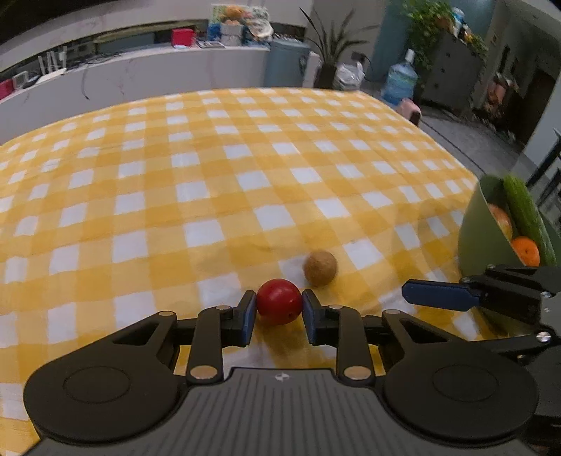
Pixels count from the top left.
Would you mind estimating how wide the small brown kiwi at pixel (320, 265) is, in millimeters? 26 mm
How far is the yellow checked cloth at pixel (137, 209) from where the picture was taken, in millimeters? 217 mm
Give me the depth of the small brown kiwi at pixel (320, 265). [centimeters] 19.0 cm
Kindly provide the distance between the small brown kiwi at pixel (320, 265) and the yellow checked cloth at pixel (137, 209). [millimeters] 171 mm
